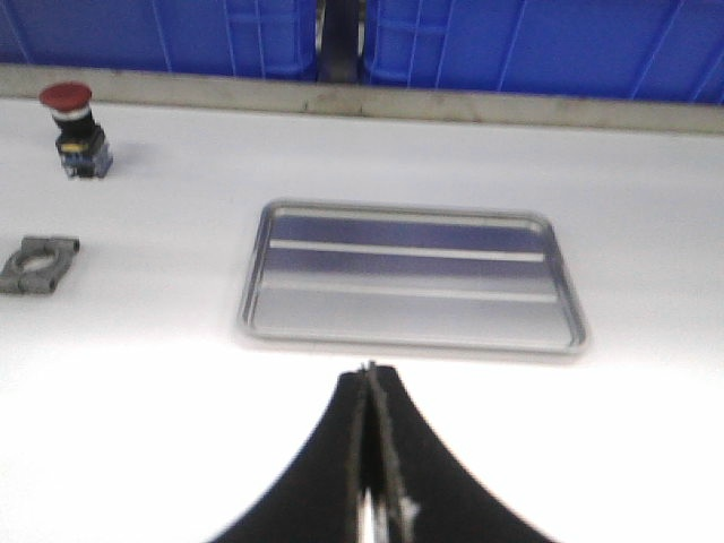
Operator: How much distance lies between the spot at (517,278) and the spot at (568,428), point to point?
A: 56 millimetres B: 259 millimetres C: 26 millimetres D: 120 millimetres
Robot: D
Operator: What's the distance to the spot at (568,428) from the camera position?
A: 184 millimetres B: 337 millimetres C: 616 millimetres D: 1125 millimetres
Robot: B
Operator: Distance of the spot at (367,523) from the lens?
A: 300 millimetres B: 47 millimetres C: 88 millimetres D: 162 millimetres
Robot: C
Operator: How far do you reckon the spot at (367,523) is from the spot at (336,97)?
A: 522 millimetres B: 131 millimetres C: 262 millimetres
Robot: A
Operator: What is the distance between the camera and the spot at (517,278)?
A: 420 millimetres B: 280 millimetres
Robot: A
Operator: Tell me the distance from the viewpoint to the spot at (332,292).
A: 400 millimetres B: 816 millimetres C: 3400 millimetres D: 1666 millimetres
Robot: A
